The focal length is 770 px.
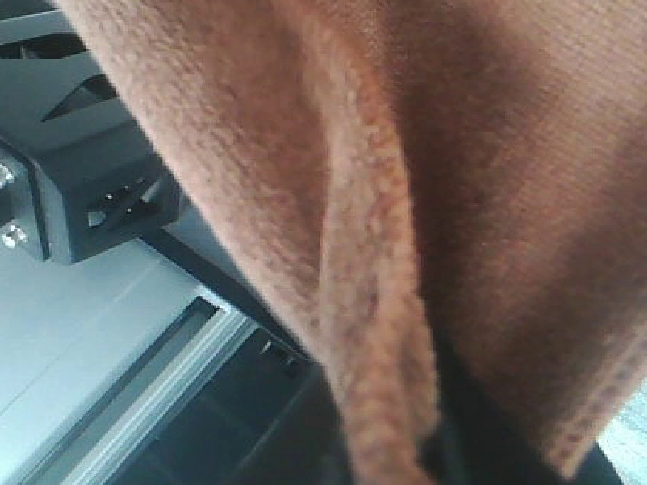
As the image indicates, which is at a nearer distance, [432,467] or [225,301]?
[432,467]

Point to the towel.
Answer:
(381,311)

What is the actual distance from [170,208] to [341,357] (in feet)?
0.976

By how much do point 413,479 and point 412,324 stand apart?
1.9 cm

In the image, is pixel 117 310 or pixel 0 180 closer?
pixel 0 180

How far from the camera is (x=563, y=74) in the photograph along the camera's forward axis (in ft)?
0.399

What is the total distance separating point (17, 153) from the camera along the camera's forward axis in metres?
0.291

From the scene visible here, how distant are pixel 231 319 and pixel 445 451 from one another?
1.170 feet

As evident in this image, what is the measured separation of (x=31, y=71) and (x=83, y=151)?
0.047 meters

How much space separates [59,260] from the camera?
34.5cm

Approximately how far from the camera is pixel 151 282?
43.7 cm

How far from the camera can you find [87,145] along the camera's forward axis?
31.0cm

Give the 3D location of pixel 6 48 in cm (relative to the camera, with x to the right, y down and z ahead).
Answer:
(-13.2, -8.2, 33.2)

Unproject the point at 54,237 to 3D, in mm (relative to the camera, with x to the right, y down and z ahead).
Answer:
(-110, -2, 330)

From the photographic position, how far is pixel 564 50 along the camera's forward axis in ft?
0.399

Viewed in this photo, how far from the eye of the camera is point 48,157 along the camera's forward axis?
11.64 inches

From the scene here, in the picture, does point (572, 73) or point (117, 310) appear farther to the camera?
point (117, 310)

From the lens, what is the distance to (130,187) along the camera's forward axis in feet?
1.111
